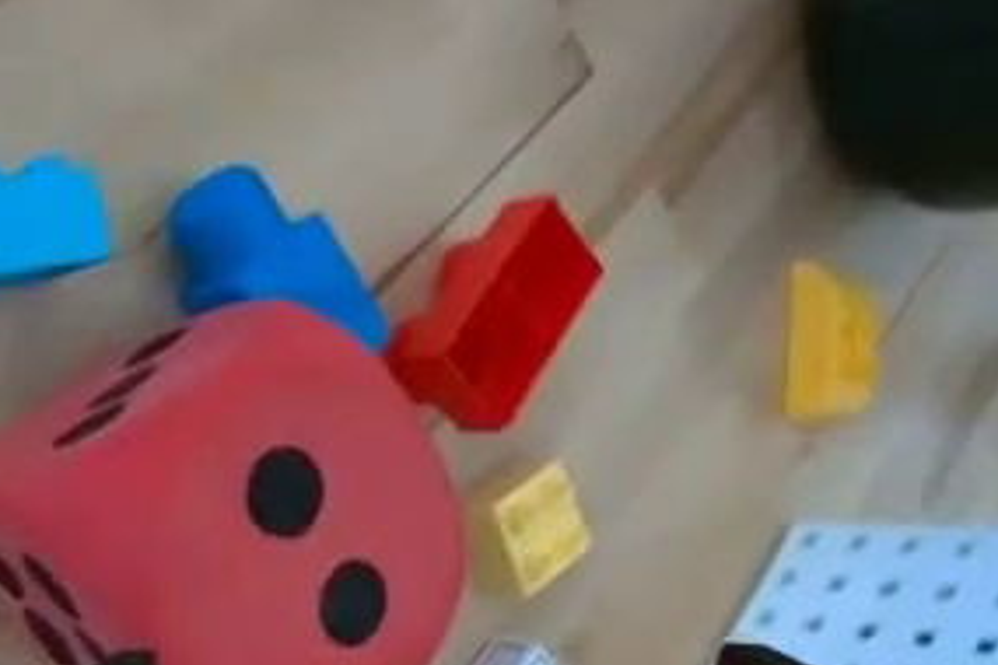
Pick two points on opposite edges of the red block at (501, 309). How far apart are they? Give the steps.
Actual span ≈ 4.1 cm
Edge pixels: (438, 269), (559, 346)
Apparent span = √((559 − 438)² + (346 − 269)²) = 143 px
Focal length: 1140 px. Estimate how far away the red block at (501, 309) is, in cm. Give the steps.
Depth = focal length × actual span ÷ apparent span = 1140 × 4.1 ÷ 143 = 32.7 cm
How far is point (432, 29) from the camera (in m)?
0.341
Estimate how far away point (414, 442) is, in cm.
23.7
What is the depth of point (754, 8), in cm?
43.2
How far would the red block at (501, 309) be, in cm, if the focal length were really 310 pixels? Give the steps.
Depth = focal length × actual span ÷ apparent span = 310 × 4.1 ÷ 143 = 8.9 cm
